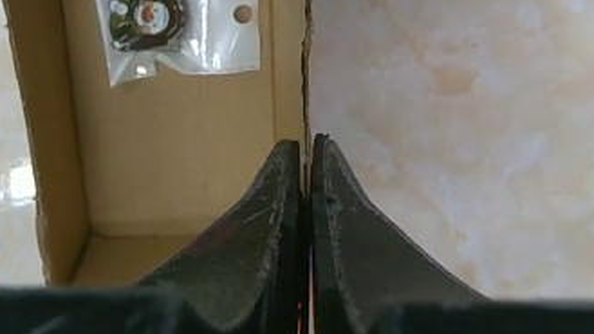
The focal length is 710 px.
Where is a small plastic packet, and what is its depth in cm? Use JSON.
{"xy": [179, 11], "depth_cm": 28.8}
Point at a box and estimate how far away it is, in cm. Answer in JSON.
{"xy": [143, 159], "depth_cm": 30.9}
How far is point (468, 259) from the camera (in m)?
0.347
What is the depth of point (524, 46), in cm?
32.8
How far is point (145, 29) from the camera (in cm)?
28.6
